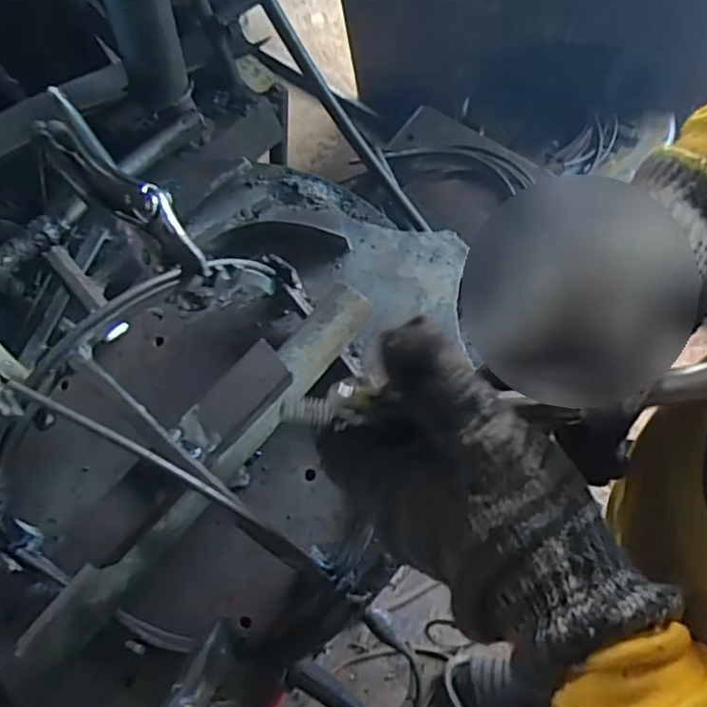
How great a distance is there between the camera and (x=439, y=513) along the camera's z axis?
0.809 ft

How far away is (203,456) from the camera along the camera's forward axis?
339 mm

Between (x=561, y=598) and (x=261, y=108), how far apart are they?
1.759 feet

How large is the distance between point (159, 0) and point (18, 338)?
11.42 inches

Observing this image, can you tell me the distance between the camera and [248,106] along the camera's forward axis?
0.611 m

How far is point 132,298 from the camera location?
0.365 metres

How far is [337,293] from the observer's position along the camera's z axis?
419mm

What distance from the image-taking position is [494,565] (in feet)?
0.768

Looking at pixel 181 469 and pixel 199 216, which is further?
pixel 199 216

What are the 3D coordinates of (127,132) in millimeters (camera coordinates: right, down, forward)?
(-222, -217, 622)

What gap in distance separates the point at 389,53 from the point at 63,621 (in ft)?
4.125

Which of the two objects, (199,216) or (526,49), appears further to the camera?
(526,49)

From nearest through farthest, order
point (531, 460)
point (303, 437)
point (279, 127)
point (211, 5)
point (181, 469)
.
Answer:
1. point (531, 460)
2. point (181, 469)
3. point (303, 437)
4. point (211, 5)
5. point (279, 127)

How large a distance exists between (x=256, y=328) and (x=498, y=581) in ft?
0.951

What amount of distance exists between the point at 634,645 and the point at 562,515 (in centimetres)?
4.7

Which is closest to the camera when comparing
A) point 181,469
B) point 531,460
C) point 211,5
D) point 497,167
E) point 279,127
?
point 531,460

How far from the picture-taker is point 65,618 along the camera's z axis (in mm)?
362

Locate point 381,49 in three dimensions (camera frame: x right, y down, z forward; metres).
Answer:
(0.060, -0.647, 1.346)

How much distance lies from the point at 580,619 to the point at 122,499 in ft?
0.742

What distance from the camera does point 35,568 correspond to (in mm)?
405

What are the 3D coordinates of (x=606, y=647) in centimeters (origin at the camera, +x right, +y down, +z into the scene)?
(8.6, 9.9, 21.6)

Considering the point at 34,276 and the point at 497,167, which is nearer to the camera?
the point at 34,276

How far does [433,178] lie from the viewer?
89.3cm
